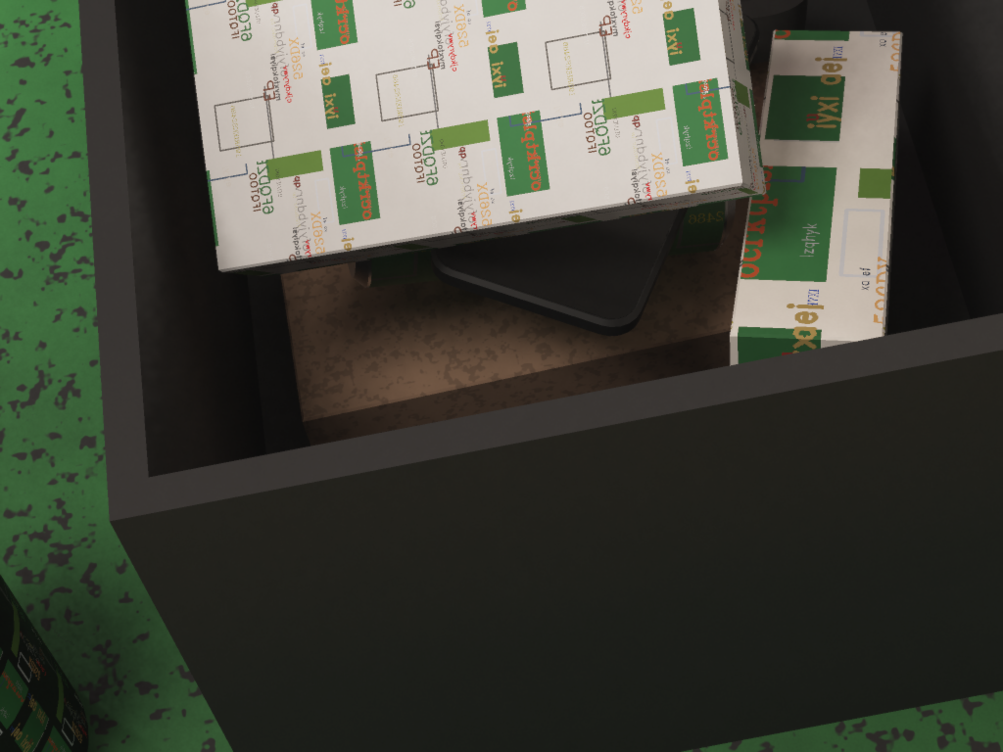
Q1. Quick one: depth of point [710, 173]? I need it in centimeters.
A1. 68.0 cm

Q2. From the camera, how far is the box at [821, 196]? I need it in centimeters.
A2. 74.4 cm

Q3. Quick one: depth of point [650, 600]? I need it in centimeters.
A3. 69.9 cm

